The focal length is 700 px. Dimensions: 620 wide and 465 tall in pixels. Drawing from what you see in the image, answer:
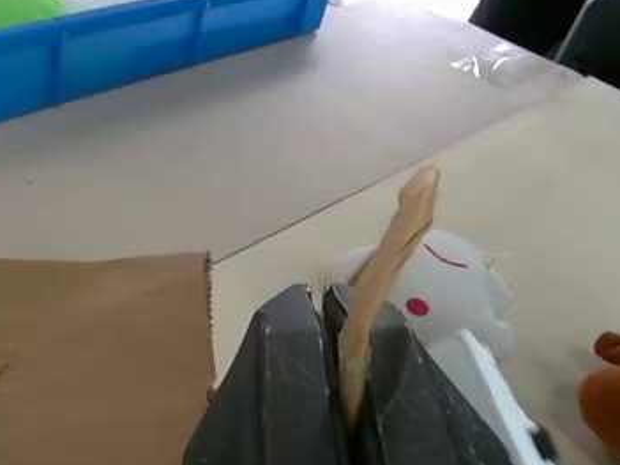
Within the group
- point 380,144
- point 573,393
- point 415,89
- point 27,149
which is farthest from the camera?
point 415,89

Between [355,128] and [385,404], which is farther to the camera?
[355,128]

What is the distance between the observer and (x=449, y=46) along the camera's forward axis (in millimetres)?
693

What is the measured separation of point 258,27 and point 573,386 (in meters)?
0.368

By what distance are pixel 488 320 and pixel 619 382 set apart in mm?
57

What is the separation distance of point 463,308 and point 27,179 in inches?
9.39

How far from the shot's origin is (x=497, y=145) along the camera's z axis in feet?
1.741

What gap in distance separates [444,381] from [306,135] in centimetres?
41.5

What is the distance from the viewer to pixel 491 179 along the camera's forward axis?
1.590 ft

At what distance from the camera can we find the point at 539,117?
59.6 cm

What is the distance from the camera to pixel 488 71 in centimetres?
66.2

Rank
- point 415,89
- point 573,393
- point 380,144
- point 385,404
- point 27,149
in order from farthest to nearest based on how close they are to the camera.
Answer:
1. point 415,89
2. point 380,144
3. point 27,149
4. point 573,393
5. point 385,404

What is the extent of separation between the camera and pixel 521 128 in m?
0.570

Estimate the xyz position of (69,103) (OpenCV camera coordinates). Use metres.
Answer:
(-0.154, -0.083, 0.445)

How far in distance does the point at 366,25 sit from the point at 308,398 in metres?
0.659

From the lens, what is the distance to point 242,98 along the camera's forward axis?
50.3 centimetres

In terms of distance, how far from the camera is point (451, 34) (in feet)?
2.373

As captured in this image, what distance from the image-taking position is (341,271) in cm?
35.8

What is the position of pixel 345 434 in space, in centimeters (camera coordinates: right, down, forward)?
(0.3, 1.9, 6.5)

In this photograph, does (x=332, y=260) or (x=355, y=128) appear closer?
(x=332, y=260)

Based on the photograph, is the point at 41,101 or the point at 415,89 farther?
the point at 415,89

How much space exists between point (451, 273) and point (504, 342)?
0.128 feet

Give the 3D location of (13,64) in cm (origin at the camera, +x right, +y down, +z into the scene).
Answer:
(-16.9, -9.6, 39.4)
